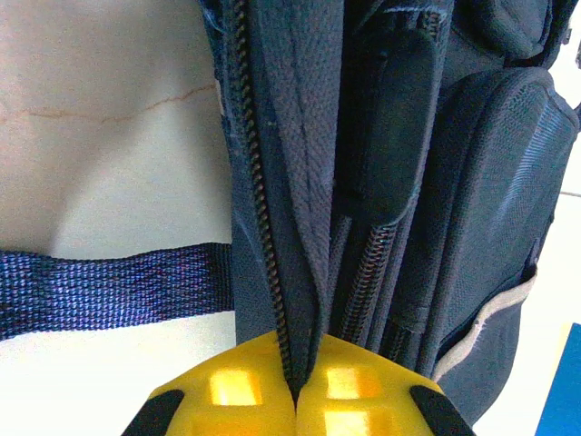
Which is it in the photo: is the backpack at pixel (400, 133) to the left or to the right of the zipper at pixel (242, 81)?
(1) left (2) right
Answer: 2
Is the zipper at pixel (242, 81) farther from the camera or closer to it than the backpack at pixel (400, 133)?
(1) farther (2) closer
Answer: 2
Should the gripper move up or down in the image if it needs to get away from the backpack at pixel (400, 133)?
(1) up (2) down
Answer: 2
